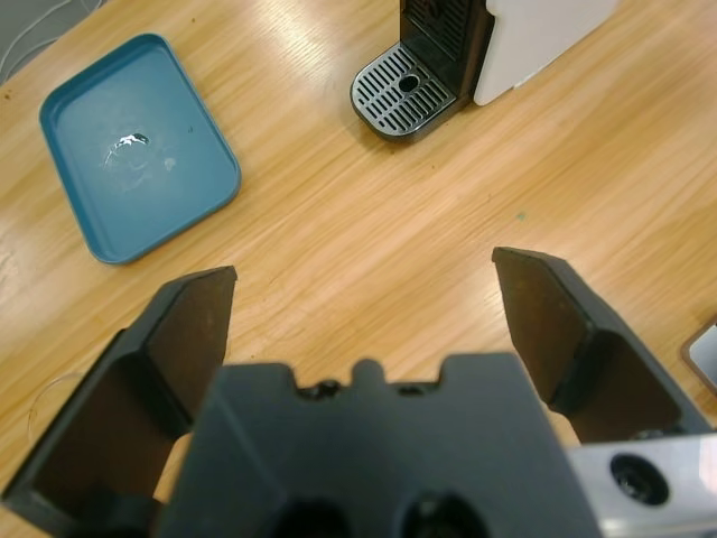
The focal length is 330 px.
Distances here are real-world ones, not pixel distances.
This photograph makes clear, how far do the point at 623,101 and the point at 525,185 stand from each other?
0.421 ft

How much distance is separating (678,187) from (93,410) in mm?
421

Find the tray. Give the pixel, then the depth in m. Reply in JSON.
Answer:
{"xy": [136, 147], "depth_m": 0.352}

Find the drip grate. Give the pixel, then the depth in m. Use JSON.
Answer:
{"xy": [403, 92], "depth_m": 0.307}

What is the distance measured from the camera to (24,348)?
32.9 cm

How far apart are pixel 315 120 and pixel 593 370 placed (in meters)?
0.342

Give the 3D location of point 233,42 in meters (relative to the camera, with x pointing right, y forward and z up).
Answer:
(-0.147, 0.365, 0.275)

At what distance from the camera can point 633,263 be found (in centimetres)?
28.7

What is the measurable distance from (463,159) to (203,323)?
295 mm

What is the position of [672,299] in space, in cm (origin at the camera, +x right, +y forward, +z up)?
(26.1, 27.9, -0.8)

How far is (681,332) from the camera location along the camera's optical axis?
27.3 centimetres

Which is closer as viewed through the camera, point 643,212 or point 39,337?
point 643,212

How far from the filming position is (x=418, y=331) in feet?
0.970

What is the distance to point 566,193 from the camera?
303 mm

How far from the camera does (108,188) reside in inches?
13.66

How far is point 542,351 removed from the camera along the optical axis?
0.296ft

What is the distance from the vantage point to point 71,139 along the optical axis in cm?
36.2

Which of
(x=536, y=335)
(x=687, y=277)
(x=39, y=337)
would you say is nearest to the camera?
(x=536, y=335)

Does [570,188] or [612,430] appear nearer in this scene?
[612,430]
